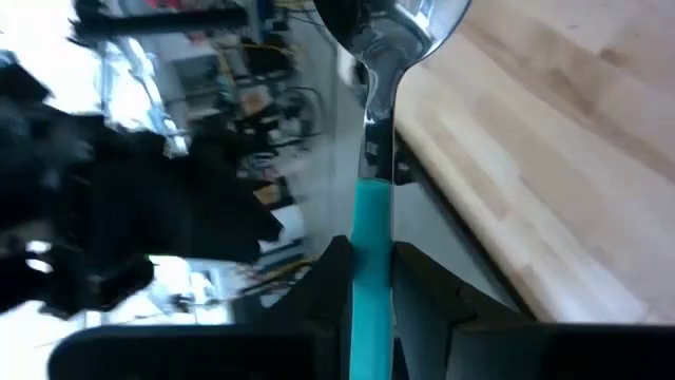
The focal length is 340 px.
I'm checking: the surface at x=379, y=125 further than 3 inches from the camera? Return JSON.

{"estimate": true}

Let me know whether the surface at x=189, y=91 is farther from the camera than 100 inches. Return JSON.

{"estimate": true}

Is the surface at x=643, y=190 nearer to the point the photo was taken from than the surface at x=447, y=93? Return JSON.

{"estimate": true}

Do you think the surface at x=610, y=100 or the surface at x=416, y=314 is closer to the camera? Return JSON.

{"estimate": "surface at x=416, y=314"}

depth from camera for the surface at x=172, y=54
Use inches. Return JSON.

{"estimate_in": 158.4}

